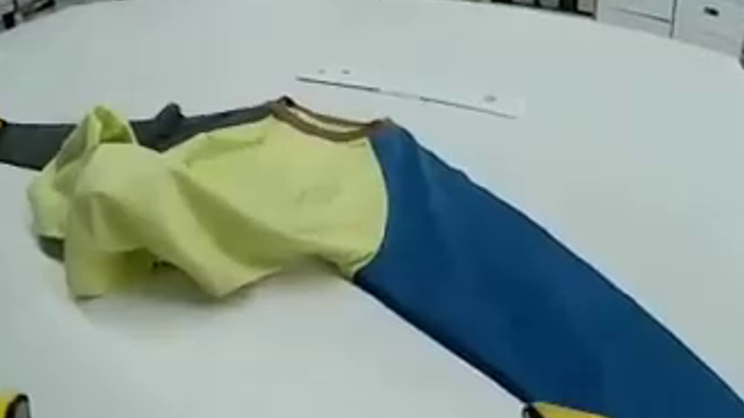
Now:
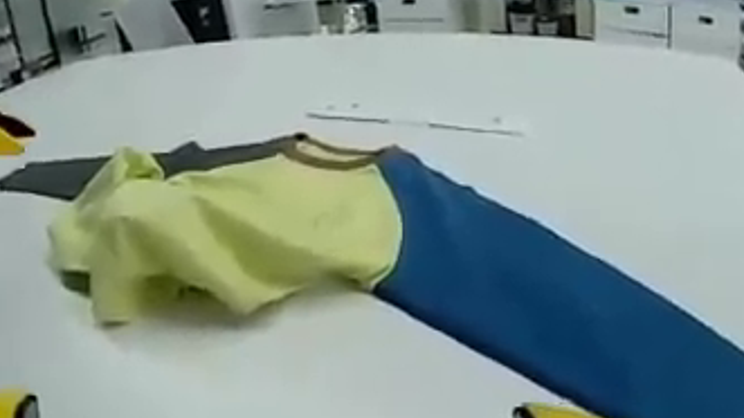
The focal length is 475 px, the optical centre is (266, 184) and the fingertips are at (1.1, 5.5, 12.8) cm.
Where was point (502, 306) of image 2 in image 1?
[482, 305]
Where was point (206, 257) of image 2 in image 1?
[183, 238]
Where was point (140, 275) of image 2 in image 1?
[115, 250]
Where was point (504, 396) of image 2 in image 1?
[477, 403]
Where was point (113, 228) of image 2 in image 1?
[89, 204]
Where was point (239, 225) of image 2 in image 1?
[218, 204]
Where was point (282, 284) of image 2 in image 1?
[259, 266]
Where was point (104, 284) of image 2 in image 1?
[78, 257]
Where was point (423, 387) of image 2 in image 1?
[397, 386]
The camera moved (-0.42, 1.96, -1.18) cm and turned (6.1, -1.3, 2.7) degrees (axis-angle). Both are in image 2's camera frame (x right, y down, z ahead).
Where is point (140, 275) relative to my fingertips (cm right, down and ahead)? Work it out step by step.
Match in image 1: (115, 250)
Lens distortion: small
Corrected for the turn = (115, 250) rotated by (-6.1, 1.3, -2.7) degrees = (128, 309)
Shift in y = 309 - 275 = 34 px
Pixels from centre = 309 - 184 = 125 px
Depth = (focal length * move down - pixels from centre * move ahead) / shift = (475 * 1.96 - 125 * (-1.18)) / 34 = (931 - (-147.5)) / 34 = 1078.5 / 34 = 31.7 cm
Right of the camera ~ -8.7 cm
Down from the camera ~ 6.3 cm
From the fingertips = (right, down, depth) - fingertips = (-8.7, 6.3, 31.7) - (1.1, 5.5, 12.8) = (-9.8, 0.8, 18.9) cm
If I closed now, would that point be between the fingertips? no
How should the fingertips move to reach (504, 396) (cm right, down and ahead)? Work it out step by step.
Match in image 1: (477, 403)
Lens distortion: noticeable, but triangulation still works here
Corrected for the turn = (477, 403) rotated by (-6.1, 1.3, -2.7) degrees = (515, 459)
Shift in y = 459 - 396 = 63 px
Pixels from centre = 459 - 184 = 275 px
Depth = (focal length * move down - pixels from centre * move ahead) / shift = (475 * 1.96 - 275 * (-1.18)) / 63 = (931 - (-324.5)) / 63 = 1255.5 / 63 = 19.9 cm
Right of the camera ~ 11.9 cm
Down from the camera ~ 10.6 cm
From the fingertips = (right, down, depth) - fingertips = (11.9, 10.6, 19.9) - (1.1, 5.5, 12.8) = (10.8, 5.1, 7.1) cm
If I closed now, would that point be between the fingertips? no
